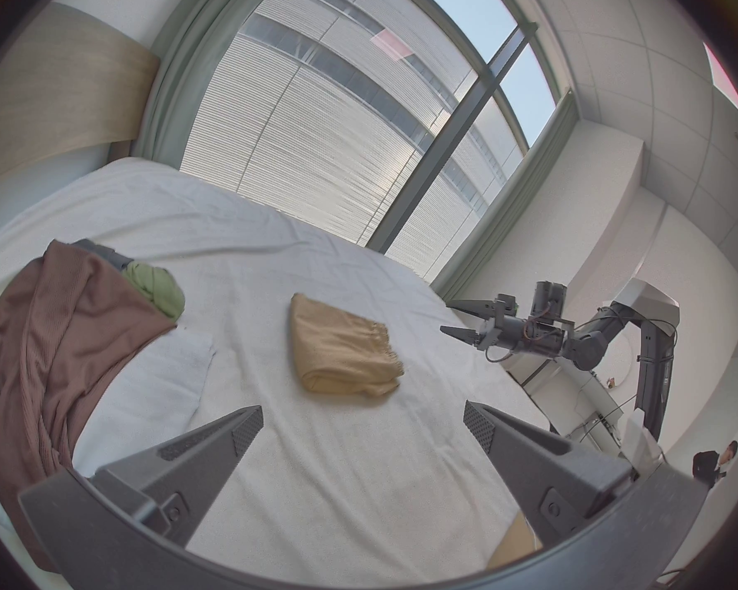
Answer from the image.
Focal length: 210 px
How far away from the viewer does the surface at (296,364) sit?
0.339 meters

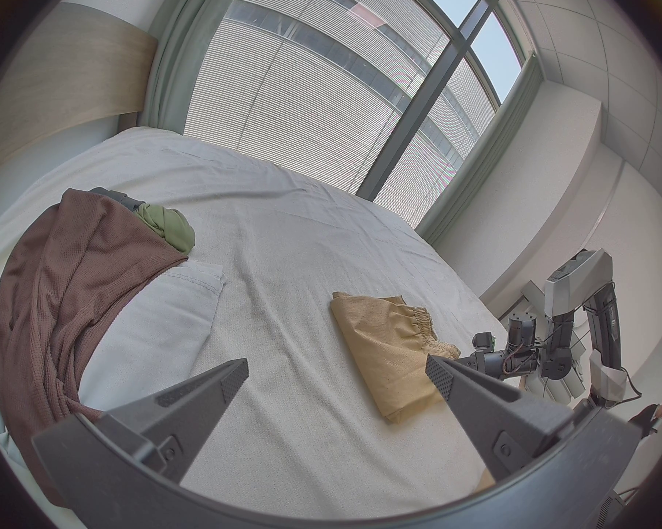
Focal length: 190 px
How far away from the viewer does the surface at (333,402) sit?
0.217 meters

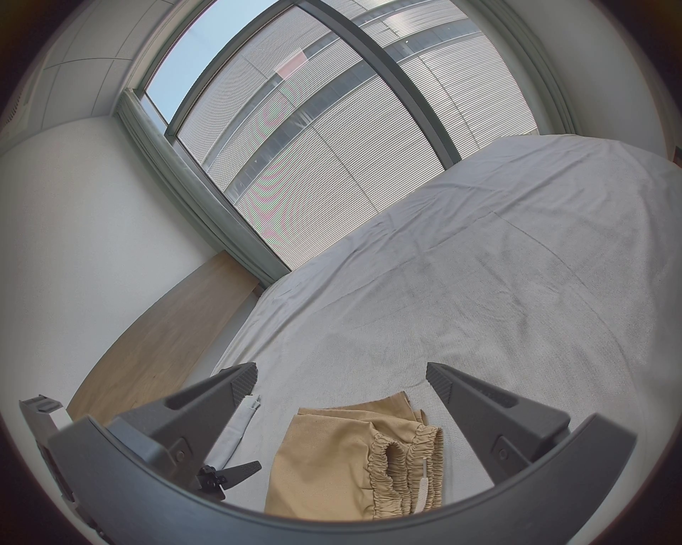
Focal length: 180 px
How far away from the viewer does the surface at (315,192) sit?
1.156 meters

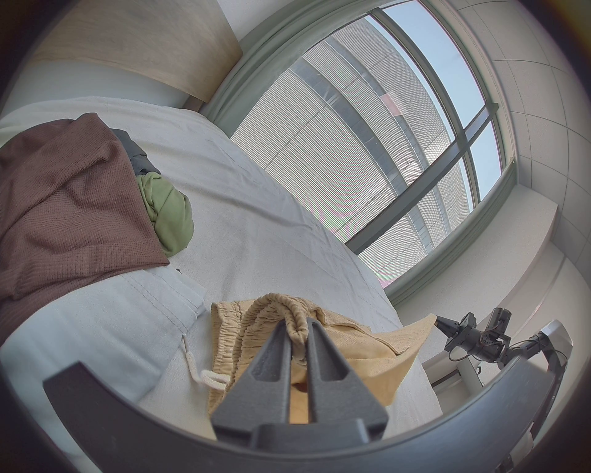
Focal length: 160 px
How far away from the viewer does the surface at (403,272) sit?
1.583 meters

